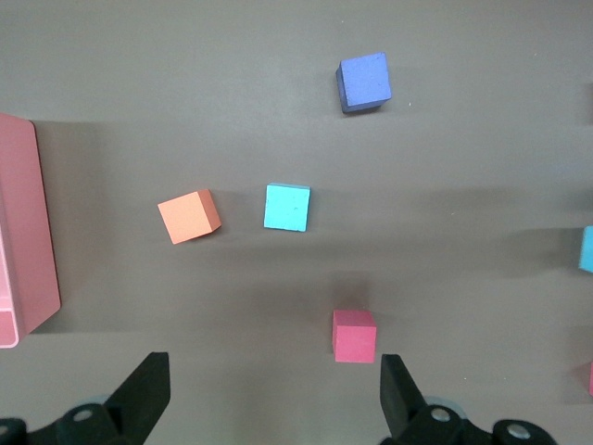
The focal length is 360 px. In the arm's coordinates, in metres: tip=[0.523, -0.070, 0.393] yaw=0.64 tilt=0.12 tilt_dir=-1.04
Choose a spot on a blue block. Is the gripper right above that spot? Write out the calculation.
Blue block: pixel (287, 201)
Going straight down, the gripper lands at: (295, 221)
Error right in the image ≈ -0.010 m
Error up in the image ≈ 0.028 m
Image right, in the arm's axes = (cos(yaw), sin(yaw)) = (cos(0.64), sin(0.64)) = (0.802, 0.597)
Image up, in the arm's axes = (-sin(yaw), cos(yaw)) = (-0.597, 0.802)
Move = error right * image right + error up * image up = -0.010 * (0.802, 0.597) + 0.028 * (-0.597, 0.802) = (-0.025, 0.016) m
Goal = tip + move = (0.523, -0.070) + (-0.025, 0.016) = (0.498, -0.054) m
Distance to move = sqrt((-0.025)^2 + 0.016^2) = 0.030 m
Lined up (within 0.02 m)? 0.030 >= 0.02, so no
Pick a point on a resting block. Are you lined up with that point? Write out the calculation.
Resting block: pixel (190, 215)
Going straight down, the gripper lands at: (295, 221)
Error right in the image ≈ -0.145 m
Error up in the image ≈ 0.012 m
Image right, in the arm's axes = (cos(yaw), sin(yaw)) = (cos(0.64), sin(0.64)) = (0.802, 0.597)
Image up, in the arm's axes = (-sin(yaw), cos(yaw)) = (-0.597, 0.802)
Move = error right * image right + error up * image up = -0.145 * (0.802, 0.597) + 0.012 * (-0.597, 0.802) = (-0.123, -0.077) m
Goal = tip + move = (0.523, -0.070) + (-0.123, -0.077) = (0.400, -0.147) m
Distance to move = sqrt((-0.123)^2 + (-0.077)^2) = 0.145 m
Lined up (within 0.02 m)? 0.145 >= 0.02, so no
